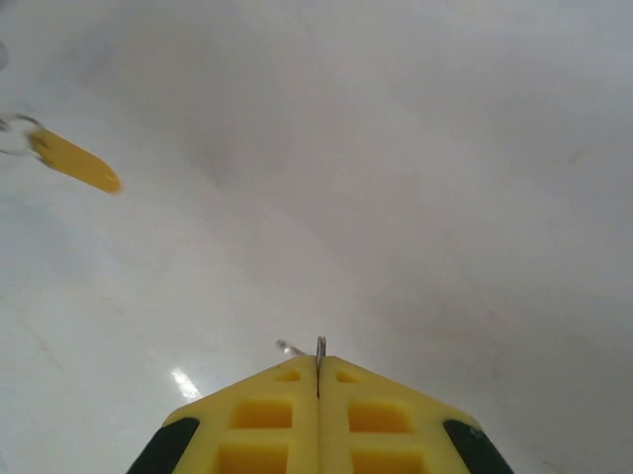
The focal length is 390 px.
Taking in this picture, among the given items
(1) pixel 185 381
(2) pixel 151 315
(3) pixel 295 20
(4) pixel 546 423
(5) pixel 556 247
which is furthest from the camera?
(3) pixel 295 20

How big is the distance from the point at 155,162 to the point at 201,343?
141mm

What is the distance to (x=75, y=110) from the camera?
1.091 feet

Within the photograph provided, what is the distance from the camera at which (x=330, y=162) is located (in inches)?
9.71

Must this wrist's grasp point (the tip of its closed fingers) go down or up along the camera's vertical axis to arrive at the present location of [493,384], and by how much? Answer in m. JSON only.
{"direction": "down", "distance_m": 0.035}

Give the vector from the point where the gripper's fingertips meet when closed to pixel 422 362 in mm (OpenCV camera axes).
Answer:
(52, 28, 97)

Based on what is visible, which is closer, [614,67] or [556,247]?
[556,247]

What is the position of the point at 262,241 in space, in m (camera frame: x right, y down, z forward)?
(-0.032, 0.003, 0.239)

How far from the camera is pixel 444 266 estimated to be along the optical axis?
8.07 inches

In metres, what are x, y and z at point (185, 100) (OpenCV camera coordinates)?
(-0.100, -0.107, 0.301)

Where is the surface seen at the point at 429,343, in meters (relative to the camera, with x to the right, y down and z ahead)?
(0.057, 0.053, 0.193)

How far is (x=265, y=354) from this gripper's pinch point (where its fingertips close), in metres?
0.12

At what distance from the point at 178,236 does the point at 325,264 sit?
0.338ft

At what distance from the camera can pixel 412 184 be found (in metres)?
0.23

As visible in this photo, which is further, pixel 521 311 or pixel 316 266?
pixel 316 266

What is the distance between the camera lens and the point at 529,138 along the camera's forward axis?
8.61 inches

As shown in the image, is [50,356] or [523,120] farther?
[50,356]

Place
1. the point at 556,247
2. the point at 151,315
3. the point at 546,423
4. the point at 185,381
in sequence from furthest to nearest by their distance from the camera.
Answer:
the point at 151,315
the point at 185,381
the point at 556,247
the point at 546,423

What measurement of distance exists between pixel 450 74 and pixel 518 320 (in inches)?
6.20

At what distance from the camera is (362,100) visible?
10.17 inches

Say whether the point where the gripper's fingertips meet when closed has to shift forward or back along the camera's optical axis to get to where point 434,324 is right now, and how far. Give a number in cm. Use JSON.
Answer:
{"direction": "forward", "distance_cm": 10.2}

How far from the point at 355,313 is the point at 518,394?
8.4 cm

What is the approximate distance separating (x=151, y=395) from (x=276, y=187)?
14.4cm

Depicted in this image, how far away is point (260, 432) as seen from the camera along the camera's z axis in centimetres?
6.1

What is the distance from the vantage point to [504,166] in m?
0.22

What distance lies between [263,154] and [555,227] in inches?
7.01

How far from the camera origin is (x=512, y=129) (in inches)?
8.79
